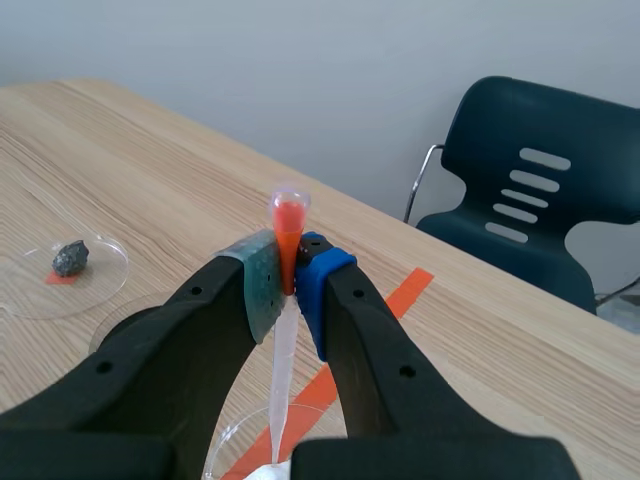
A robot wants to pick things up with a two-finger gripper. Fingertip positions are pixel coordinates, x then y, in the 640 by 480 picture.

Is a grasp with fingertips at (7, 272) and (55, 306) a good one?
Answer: No

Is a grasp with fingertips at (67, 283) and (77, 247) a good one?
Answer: Yes

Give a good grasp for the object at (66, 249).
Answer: [[48, 250], [99, 277]]

